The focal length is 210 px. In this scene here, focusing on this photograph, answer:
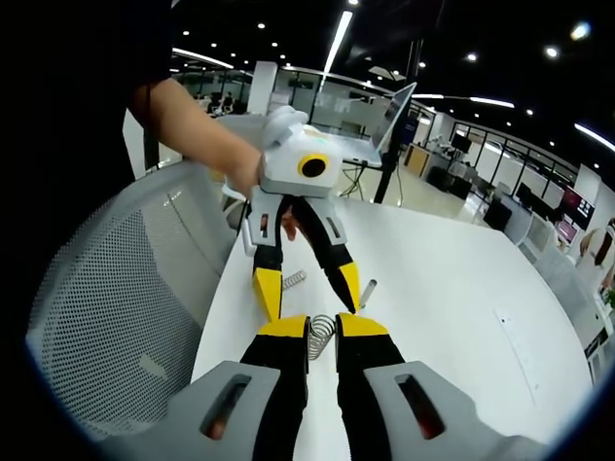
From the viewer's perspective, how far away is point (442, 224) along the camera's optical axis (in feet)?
2.09

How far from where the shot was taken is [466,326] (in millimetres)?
273

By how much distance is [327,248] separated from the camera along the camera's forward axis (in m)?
0.20

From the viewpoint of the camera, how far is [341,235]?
0.21m

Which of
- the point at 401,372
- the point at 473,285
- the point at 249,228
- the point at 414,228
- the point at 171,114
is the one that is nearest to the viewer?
the point at 401,372

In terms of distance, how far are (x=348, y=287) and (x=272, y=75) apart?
636.8 centimetres

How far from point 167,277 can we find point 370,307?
0.30 meters

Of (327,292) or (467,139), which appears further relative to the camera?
(467,139)

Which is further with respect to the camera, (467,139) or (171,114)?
(467,139)

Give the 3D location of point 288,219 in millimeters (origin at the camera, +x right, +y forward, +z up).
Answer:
(-23, 254, 14)

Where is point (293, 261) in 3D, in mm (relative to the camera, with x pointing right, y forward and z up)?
(-25, 364, -55)

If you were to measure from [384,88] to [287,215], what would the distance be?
631.8cm

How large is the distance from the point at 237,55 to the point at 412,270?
6684 millimetres

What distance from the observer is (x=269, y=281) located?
15.8 cm

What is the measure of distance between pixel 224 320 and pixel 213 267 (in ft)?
0.33

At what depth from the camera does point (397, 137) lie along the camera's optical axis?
0.61 metres

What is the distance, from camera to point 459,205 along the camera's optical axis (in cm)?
379.2

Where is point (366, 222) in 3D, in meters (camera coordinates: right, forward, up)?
(0.157, 0.535, 0.022)

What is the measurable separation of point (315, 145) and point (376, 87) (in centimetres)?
627.0

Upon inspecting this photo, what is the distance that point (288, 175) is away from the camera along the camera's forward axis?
183 millimetres

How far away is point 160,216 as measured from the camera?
21.6 centimetres

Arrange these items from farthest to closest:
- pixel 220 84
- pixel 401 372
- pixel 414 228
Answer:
1. pixel 220 84
2. pixel 414 228
3. pixel 401 372

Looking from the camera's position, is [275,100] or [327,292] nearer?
[327,292]
